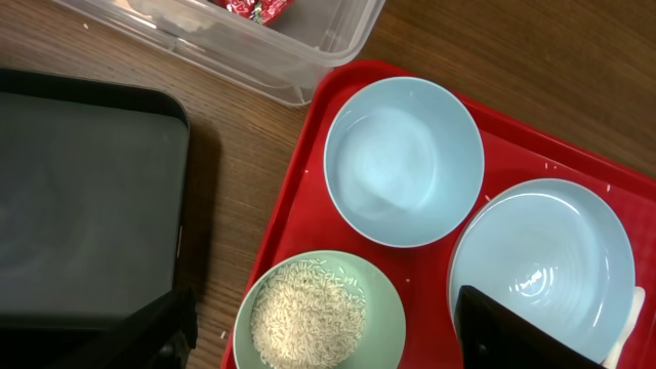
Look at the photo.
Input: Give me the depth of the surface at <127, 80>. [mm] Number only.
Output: 247
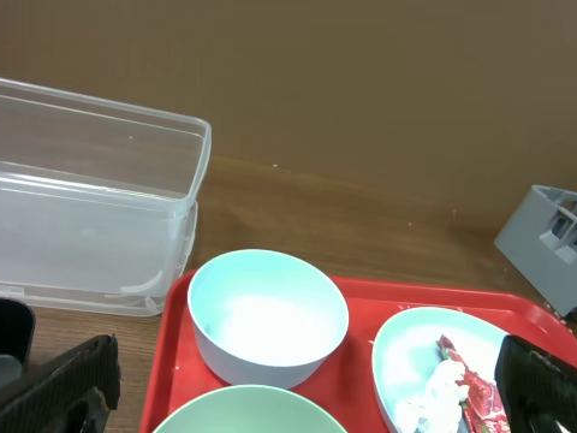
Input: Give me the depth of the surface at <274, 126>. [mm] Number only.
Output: 600
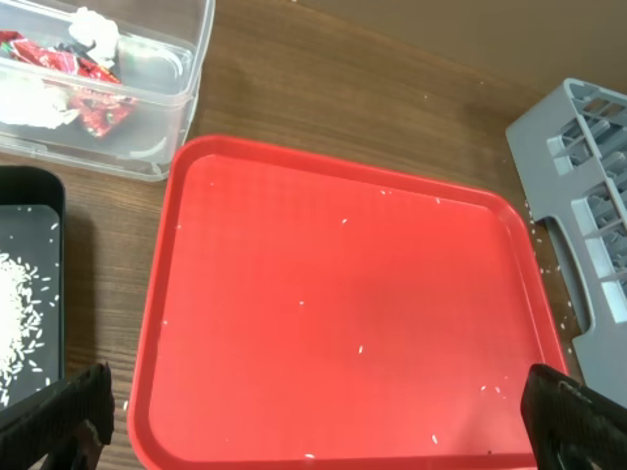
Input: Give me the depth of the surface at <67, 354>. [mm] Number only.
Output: 306
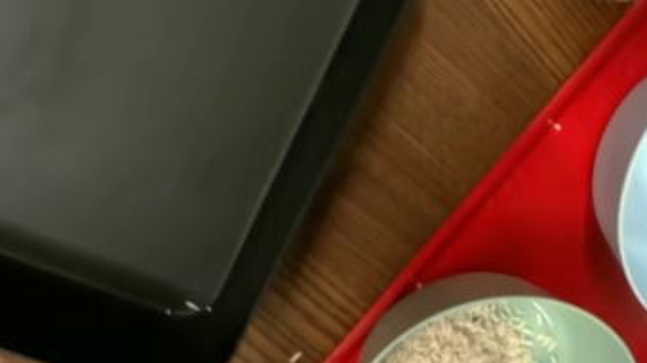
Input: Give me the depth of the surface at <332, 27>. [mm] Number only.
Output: 224
